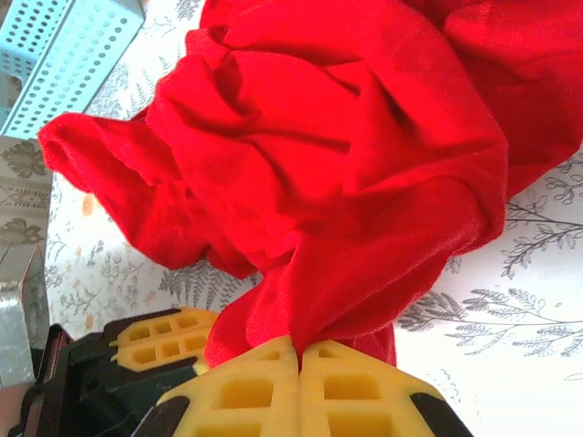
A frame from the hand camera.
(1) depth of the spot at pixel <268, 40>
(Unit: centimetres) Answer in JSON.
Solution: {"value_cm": 25.6}
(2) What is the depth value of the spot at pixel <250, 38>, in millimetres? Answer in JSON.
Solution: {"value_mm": 268}
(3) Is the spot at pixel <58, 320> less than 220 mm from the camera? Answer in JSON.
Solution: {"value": false}
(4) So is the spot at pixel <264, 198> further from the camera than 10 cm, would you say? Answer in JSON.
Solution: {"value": true}
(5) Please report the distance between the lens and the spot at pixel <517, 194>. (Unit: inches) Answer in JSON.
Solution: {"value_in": 7.4}
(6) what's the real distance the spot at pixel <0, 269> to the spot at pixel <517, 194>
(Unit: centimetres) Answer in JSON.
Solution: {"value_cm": 23.4}
